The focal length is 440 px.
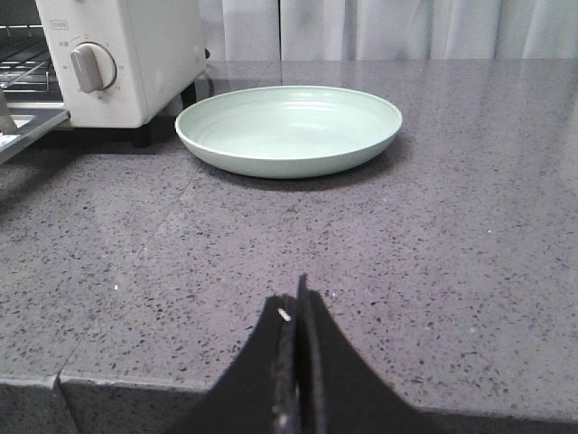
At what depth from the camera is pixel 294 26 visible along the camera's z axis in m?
0.701

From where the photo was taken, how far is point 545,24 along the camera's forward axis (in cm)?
66.5

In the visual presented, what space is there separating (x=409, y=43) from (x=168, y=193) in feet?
1.724

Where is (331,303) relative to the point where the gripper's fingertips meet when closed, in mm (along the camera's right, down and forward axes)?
(20, 16, 106)

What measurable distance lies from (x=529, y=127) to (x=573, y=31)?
0.360 m

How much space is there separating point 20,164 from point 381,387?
1.315 ft

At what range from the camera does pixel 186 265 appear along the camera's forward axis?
9.97 inches

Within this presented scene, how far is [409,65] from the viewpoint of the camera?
0.669 meters

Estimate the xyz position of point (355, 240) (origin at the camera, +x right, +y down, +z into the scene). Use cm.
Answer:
(4.2, 2.0, 27.0)

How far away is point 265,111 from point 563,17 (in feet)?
1.661

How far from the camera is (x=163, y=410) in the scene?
18.8 centimetres

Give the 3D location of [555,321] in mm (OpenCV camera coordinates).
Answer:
(125, 53, 208)

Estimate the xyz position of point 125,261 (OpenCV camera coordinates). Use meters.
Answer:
(-0.093, 0.032, 0.258)

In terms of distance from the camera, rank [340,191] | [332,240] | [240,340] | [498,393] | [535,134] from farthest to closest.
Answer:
[535,134]
[340,191]
[332,240]
[240,340]
[498,393]

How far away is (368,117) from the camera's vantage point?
425 mm

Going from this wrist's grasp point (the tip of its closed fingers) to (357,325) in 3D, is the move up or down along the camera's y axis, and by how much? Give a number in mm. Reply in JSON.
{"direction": "down", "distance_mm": 23}

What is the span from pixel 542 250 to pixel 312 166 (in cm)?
15.1

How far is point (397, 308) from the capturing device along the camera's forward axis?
21.8cm

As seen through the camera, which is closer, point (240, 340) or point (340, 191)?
point (240, 340)

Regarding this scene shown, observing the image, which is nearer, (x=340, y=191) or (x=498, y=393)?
(x=498, y=393)

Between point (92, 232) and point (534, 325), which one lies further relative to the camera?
point (92, 232)

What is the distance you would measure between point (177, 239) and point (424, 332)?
15.4 centimetres

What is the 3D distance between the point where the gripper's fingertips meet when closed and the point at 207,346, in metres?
0.097

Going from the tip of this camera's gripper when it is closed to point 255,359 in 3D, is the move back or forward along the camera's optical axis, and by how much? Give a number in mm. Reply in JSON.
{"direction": "back", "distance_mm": 34}

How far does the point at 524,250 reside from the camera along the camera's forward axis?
25.6cm

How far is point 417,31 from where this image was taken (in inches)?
27.25

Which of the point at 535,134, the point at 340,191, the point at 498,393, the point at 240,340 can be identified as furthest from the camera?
the point at 535,134
